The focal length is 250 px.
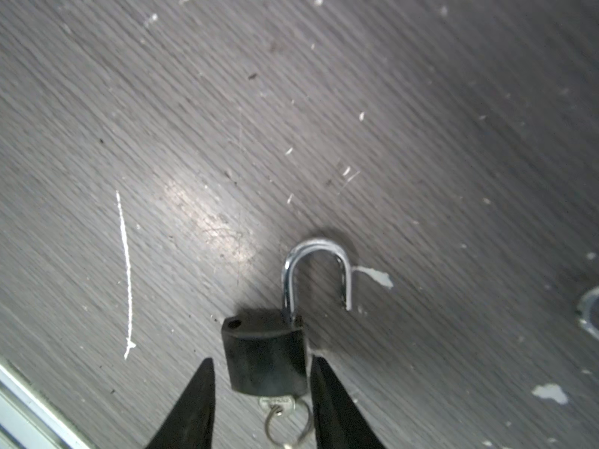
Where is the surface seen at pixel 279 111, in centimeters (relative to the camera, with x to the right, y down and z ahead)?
(-0.8, -3.7, 8.9)

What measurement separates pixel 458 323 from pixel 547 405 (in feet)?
0.14

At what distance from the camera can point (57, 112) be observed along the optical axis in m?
0.09

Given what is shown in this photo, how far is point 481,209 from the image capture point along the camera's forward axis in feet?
0.30

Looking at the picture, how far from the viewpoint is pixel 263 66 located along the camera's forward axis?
8.6cm

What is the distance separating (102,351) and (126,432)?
0.05 meters

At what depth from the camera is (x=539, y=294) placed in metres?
0.10

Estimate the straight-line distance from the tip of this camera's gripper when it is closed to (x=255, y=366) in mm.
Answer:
3

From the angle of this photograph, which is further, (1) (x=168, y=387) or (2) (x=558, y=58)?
(1) (x=168, y=387)

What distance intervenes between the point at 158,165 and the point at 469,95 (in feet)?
0.36

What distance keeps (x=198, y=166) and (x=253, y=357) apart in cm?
7.2

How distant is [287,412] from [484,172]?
0.389ft

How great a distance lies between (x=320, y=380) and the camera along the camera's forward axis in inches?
3.40

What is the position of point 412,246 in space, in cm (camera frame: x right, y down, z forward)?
(3.9, 0.7, 9.6)

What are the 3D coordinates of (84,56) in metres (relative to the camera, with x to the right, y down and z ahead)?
(-0.083, -0.061, 0.087)

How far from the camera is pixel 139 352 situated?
0.373 ft

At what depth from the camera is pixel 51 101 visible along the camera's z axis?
9.1cm

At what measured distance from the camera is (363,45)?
84 mm

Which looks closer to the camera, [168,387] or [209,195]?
[209,195]

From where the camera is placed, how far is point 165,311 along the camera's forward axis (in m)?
0.11

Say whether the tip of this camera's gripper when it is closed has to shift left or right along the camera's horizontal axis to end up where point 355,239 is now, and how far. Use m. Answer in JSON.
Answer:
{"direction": "right", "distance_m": 0.034}

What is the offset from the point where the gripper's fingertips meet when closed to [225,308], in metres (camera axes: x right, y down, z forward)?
(-0.018, -0.017, 0.013)

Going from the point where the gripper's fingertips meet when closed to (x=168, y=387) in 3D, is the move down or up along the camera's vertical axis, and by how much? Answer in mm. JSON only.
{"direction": "down", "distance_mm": 25}

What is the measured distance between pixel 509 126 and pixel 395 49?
0.135 feet
